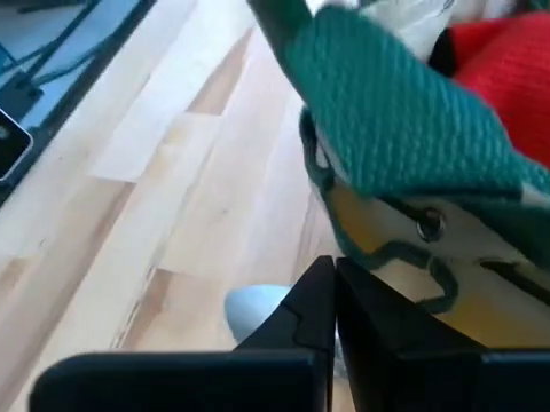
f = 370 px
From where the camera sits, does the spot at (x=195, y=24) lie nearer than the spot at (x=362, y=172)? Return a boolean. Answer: false
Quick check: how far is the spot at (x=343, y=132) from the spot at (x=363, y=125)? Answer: ~0.004 m
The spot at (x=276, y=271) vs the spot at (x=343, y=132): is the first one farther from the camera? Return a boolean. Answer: true
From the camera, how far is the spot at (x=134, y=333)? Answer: ~0.210 m
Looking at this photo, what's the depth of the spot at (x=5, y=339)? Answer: ~0.224 m
